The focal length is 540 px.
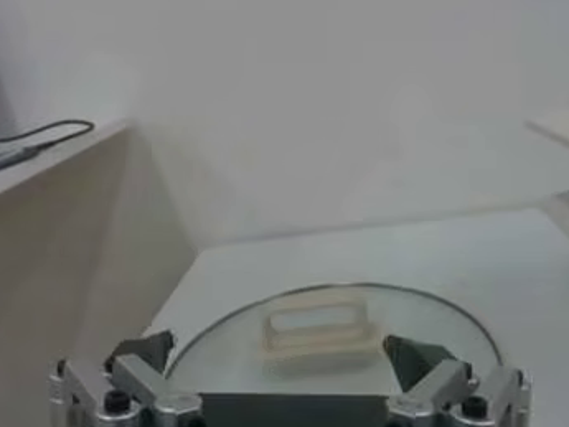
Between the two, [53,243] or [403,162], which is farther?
[53,243]

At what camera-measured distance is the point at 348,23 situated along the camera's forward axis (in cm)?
67.5

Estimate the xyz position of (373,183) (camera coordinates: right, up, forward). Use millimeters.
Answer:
(118, 40, 730)

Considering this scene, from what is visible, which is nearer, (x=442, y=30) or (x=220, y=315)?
(x=220, y=315)

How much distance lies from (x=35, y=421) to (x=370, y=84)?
2.762ft

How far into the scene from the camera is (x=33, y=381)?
3.116ft

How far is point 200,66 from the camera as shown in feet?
2.367

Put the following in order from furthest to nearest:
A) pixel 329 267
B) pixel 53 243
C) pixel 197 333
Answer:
pixel 53 243 > pixel 329 267 > pixel 197 333

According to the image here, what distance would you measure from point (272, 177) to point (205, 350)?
29.8 centimetres

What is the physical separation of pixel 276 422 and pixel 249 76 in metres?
0.609

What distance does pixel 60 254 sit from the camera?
0.852m

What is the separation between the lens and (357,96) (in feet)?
2.296

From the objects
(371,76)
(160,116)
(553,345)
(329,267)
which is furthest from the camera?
(160,116)

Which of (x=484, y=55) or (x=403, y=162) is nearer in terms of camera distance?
(x=484, y=55)

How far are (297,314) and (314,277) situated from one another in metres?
0.194

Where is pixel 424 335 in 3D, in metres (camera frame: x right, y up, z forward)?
(0.124, -0.108, 0.488)

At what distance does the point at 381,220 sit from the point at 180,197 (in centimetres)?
28.8

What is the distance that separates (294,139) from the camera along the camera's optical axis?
2.396ft

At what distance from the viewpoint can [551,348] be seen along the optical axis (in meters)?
0.439

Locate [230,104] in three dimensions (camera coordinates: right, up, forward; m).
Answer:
(-0.074, 0.147, 0.730)

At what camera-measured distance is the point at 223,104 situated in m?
0.732

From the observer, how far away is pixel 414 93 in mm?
687

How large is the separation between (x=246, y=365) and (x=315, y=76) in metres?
0.385
